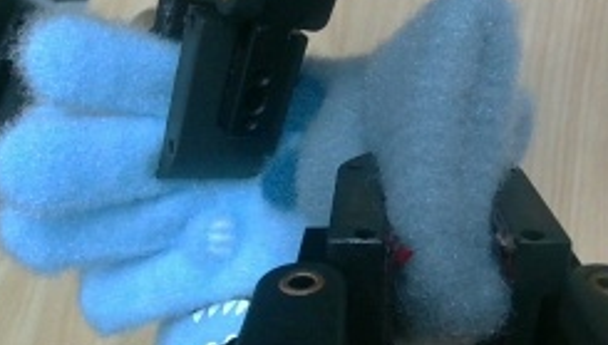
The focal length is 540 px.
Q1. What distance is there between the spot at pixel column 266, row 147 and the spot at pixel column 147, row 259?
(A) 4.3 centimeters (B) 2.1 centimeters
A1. A

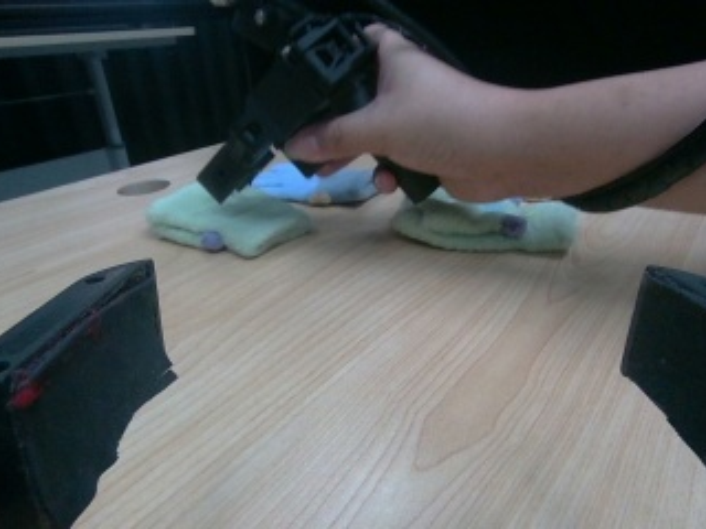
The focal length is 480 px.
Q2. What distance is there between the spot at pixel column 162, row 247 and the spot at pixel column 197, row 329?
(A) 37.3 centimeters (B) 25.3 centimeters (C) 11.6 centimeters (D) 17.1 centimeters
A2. C

